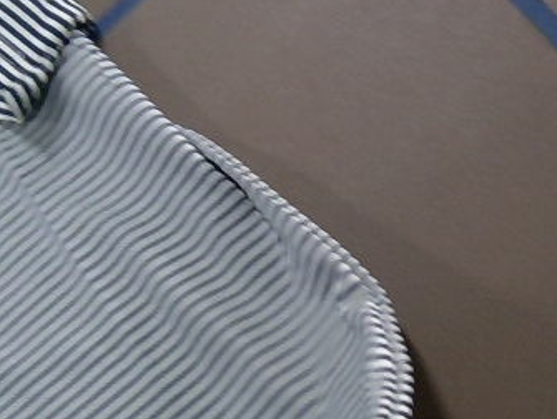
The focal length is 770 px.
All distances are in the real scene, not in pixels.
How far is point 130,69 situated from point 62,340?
136 mm

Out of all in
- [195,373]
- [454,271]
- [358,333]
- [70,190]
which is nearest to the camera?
[358,333]

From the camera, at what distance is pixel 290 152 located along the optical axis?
1.149 feet

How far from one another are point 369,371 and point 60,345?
161 millimetres

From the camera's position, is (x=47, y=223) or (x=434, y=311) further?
(x=47, y=223)

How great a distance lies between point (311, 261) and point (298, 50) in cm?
10.8

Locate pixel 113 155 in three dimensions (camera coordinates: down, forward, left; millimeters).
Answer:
(-25, 370, 76)

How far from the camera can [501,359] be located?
0.965 feet

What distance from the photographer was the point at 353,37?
0.35 meters

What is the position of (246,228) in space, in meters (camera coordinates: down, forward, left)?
(0.008, 0.335, 0.013)

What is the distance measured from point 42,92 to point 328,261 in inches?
7.15

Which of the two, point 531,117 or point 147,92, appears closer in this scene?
point 531,117

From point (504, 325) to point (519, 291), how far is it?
0.048 ft

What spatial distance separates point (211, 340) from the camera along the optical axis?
330 mm

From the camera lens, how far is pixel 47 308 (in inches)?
14.45

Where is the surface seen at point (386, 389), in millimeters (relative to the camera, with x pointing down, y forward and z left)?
(61, 253, -36)

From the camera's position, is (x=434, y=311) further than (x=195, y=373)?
No

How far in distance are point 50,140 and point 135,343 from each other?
0.370ft

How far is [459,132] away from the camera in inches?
12.78

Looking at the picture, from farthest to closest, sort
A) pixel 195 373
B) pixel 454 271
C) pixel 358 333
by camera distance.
pixel 195 373 > pixel 454 271 > pixel 358 333

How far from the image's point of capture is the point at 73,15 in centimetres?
39.7

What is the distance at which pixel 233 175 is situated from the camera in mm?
338

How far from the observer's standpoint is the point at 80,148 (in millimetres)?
380
